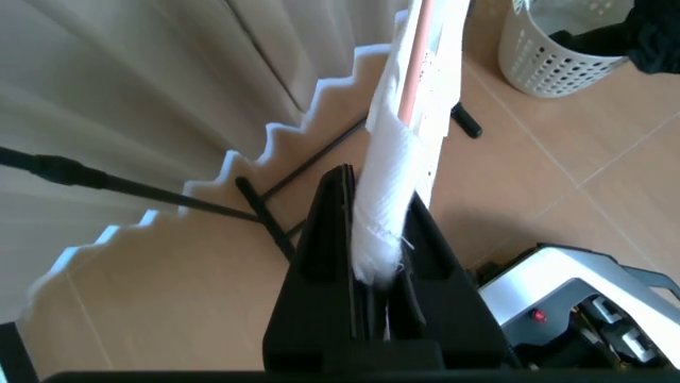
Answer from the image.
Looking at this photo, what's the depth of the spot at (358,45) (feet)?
Estimated at 4.1 ft.

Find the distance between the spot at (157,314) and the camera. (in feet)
I'd say 4.1 ft.

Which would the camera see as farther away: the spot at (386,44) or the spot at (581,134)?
The spot at (386,44) is further.

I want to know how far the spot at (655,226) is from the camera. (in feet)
It's 3.3 ft away.

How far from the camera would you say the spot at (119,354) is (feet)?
The camera is 4.1 ft from the spot at (119,354).

